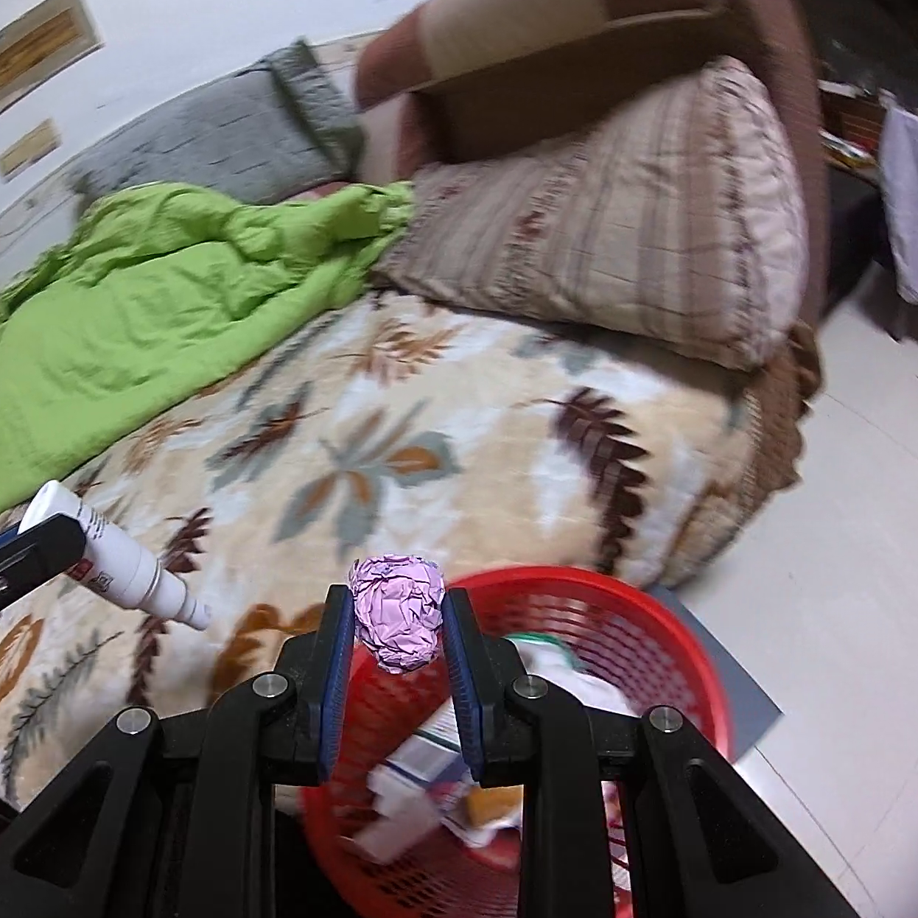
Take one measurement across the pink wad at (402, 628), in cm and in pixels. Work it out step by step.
Actual size ≈ 3.2 cm
Opposite edges: (391, 554), (409, 670)
Size in the image = sqrt((409 - 391)^2 + (670 - 554)^2) = 117 px
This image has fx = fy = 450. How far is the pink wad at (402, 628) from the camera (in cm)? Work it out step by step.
Depth = focal length * actual size / size in the image = 450 * 3.2 / 117 = 12.3 cm
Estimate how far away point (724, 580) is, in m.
0.570
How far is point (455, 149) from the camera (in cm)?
74.4
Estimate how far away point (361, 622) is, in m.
0.114
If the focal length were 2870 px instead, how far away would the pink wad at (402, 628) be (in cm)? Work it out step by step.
Depth = focal length * actual size / size in the image = 2870 * 3.2 / 117 = 78.5 cm
